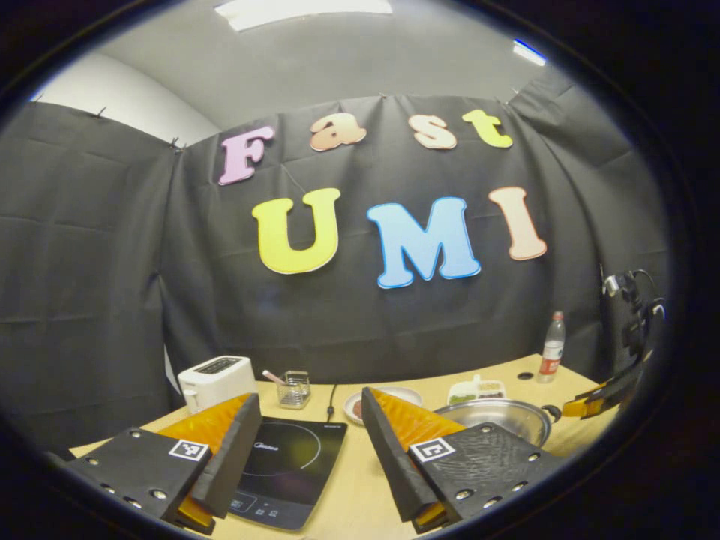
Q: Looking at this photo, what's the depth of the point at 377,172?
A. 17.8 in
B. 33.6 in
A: B
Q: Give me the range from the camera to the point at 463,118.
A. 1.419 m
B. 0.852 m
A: B
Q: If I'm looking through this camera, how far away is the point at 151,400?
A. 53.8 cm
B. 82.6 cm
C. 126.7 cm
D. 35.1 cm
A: A
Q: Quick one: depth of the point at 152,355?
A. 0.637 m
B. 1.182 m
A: A
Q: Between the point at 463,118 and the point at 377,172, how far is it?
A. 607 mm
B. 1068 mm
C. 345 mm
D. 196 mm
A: A
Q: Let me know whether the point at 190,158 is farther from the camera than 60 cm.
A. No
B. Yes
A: B
